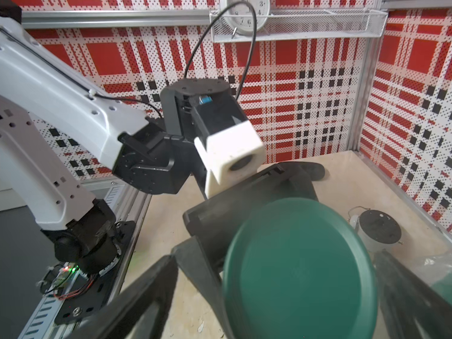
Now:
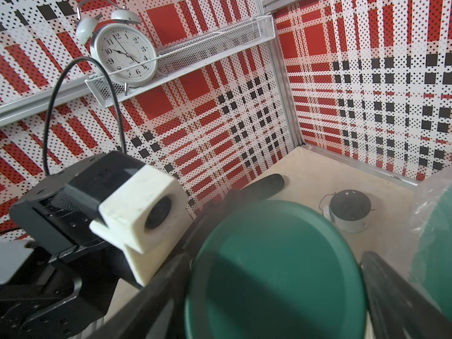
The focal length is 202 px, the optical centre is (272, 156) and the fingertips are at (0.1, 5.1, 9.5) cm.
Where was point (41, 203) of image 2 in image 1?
[183, 96]
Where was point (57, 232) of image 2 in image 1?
[178, 121]
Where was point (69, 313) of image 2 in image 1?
[158, 178]
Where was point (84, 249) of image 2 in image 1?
[186, 142]
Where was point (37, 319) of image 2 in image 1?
[141, 169]
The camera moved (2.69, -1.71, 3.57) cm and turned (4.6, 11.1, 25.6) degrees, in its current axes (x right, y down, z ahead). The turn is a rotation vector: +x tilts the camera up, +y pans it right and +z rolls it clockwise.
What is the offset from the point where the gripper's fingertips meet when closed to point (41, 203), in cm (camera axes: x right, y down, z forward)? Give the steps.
Same point in image 1: (183, 96)
Lens distortion: small
Corrected for the turn = (183, 96) rotated by (-4.6, -11.1, -25.6) degrees = (118, 165)
Parallax in x = 118 − 41 = 77 px
Pixels from centre = 118 − 272 = -154 px
Depth = (focal length × move right − pixels from centre × move ahead) ÷ parallax = (202 × 2.69 − (-154) × 3.57) ÷ 77 = (543.38 − (-549.78)) ÷ 77 = 1093.16 ÷ 77 = 14.2 cm
Right of the camera ≈ -16.3 cm
Down from the camera ≈ 3.1 cm
Offset = (right, down, depth) − fingertips = (-16.3, 3.1, 14.2) − (0.1, 5.1, 9.5) = (-16.4, -2.0, 4.7) cm
Between the fingers? no
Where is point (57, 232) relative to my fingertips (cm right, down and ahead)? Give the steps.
Same point in image 1: (178, 121)
Lens distortion: small
Corrected for the turn = (178, 121) rotated by (-4.6, -11.1, -25.6) degrees = (123, 192)
Parallax in x = 123 − 57 = 66 px
Pixels from centre = 123 − 272 = -149 px
Depth = (focal length × move right − pixels from centre × move ahead) ÷ parallax = (202 × 2.69 − (-149) × 3.57) ÷ 66 = (543.38 − (-531.93)) ÷ 66 = 1075.31 ÷ 66 = 16.3 cm
Right of the camera ≈ -17.4 cm
Down from the camera ≈ 5.7 cm
Offset = (right, down, depth) − fingertips = (-17.4, 5.7, 16.3) − (0.1, 5.1, 9.5) = (-17.5, 0.6, 6.8) cm
Between the fingers? no
